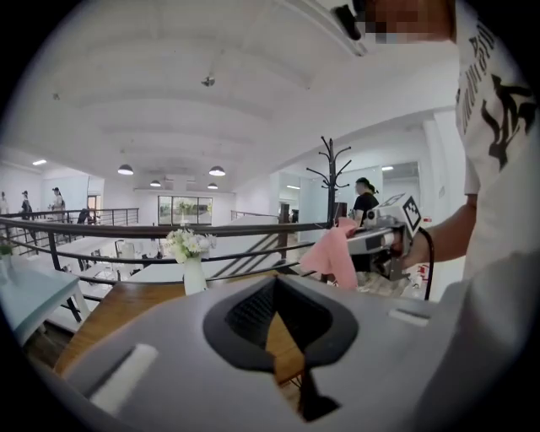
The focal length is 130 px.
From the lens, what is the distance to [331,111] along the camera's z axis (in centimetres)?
152.1

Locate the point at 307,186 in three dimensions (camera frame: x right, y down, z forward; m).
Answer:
(1.303, -1.022, 4.532)

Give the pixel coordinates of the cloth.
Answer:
[333,256]

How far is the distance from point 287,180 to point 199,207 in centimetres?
526.0

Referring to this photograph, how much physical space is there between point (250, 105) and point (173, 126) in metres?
2.59

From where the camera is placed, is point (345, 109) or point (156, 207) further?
point (156, 207)

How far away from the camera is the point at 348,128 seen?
1.31 meters

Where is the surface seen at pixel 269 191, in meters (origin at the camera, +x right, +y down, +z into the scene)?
(-0.081, -0.680, 3.919)

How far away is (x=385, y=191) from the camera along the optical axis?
265.7cm

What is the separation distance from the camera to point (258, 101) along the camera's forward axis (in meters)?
2.46

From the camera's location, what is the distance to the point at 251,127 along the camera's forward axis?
11.308 ft

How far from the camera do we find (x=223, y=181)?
255.01 inches

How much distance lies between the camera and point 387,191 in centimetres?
260.7

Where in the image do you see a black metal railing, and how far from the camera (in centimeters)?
(165, 230), 67.4 centimeters

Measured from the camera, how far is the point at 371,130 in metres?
1.12

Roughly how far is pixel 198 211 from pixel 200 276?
7.37 m

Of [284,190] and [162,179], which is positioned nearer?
[284,190]

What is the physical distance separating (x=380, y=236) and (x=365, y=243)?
0.03 meters

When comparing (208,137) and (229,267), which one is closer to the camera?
(229,267)
